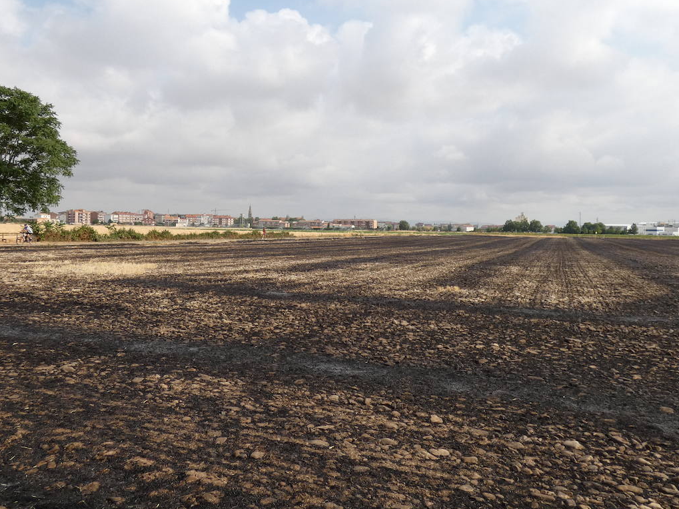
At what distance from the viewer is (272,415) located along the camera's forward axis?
3540mm

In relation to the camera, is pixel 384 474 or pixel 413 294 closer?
pixel 384 474

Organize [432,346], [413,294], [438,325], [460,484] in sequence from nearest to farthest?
[460,484] < [432,346] < [438,325] < [413,294]

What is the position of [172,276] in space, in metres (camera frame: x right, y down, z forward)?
(-5.11, 0.68, 12.82)

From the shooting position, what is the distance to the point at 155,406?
3.57 meters

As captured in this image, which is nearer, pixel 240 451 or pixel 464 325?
pixel 240 451

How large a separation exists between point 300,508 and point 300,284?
9527 mm

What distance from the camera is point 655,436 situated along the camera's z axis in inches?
140

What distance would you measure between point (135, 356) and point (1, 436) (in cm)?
204

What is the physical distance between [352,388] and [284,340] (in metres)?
1.90

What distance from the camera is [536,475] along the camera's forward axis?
2845 millimetres

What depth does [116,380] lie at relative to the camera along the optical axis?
416 cm

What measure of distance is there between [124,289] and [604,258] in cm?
2779

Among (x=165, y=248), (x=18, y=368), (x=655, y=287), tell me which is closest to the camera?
(x=18, y=368)

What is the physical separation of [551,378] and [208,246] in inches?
1229

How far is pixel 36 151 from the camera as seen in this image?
3032 cm

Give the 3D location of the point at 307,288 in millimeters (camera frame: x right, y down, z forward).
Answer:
(-866, 857, 11208)

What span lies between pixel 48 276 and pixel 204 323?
778cm

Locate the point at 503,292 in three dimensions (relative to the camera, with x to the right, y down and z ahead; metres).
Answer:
(4.06, 0.93, 11.26)

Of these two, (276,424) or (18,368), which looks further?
(18,368)

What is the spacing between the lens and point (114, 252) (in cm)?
2239

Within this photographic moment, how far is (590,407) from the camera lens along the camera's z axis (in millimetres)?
4093

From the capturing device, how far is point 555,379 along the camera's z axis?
190 inches
